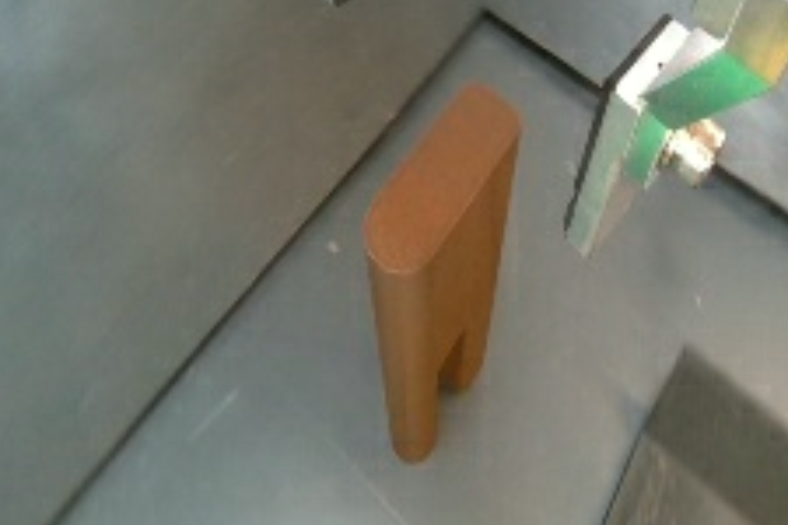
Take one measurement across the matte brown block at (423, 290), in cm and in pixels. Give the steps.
Real size ~ 14.5 cm
Edge pixels: (398, 451), (455, 99)
Size in the image = sqrt((455 - 398)**2 + (451 - 99)**2) = 357 px
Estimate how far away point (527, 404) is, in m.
0.29
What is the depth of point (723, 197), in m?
0.35
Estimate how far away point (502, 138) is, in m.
0.18
